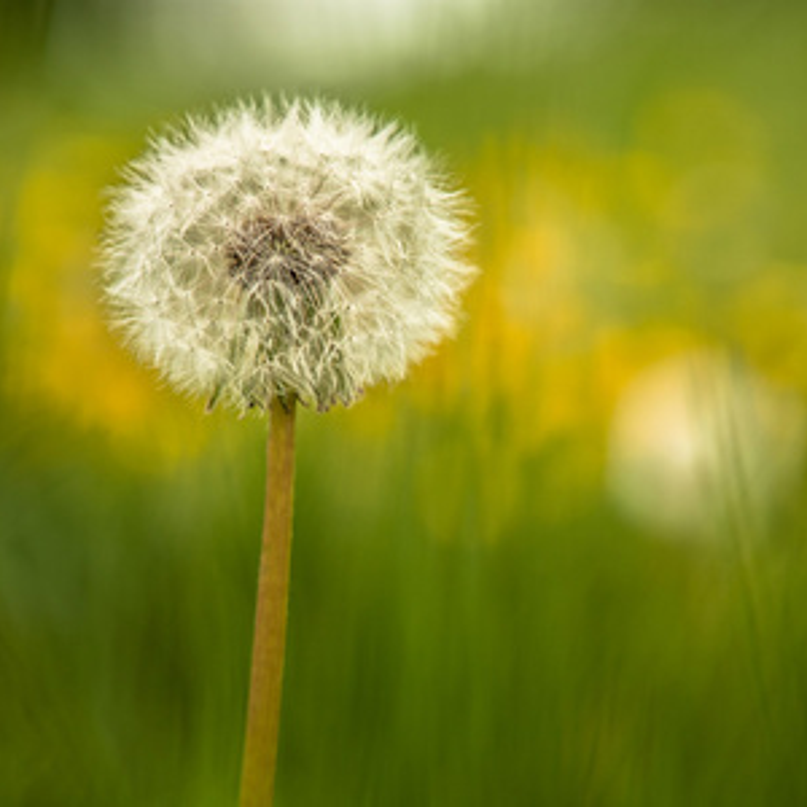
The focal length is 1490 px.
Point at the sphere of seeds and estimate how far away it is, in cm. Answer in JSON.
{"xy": [283, 254], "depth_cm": 17.7}
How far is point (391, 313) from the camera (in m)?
0.184
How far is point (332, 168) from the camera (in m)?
0.184
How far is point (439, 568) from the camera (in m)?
0.239
